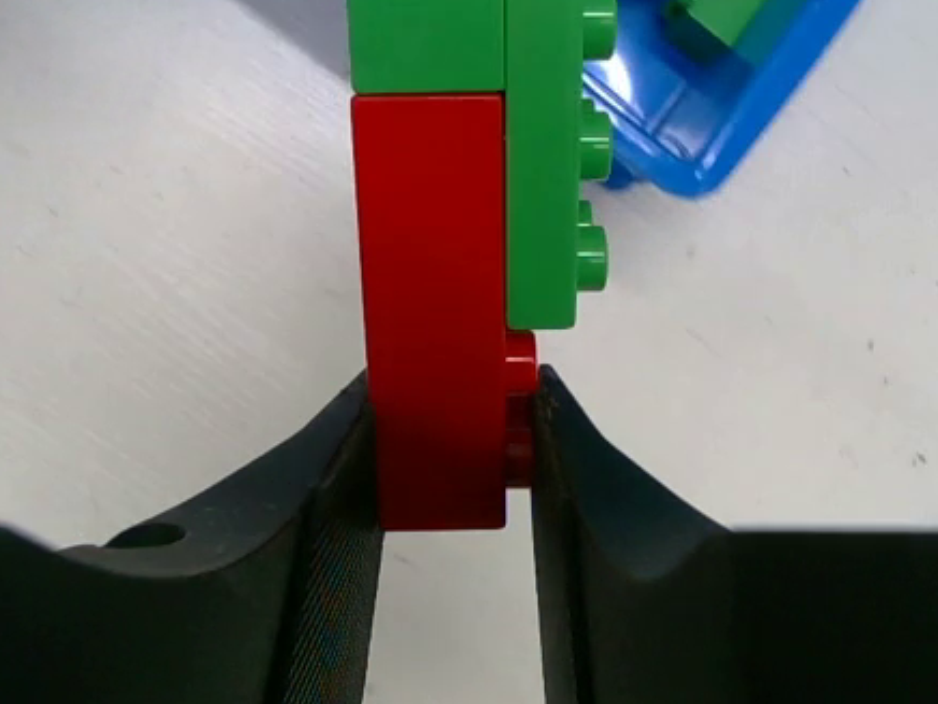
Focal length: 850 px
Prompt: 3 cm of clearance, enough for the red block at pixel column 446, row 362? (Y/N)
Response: Y

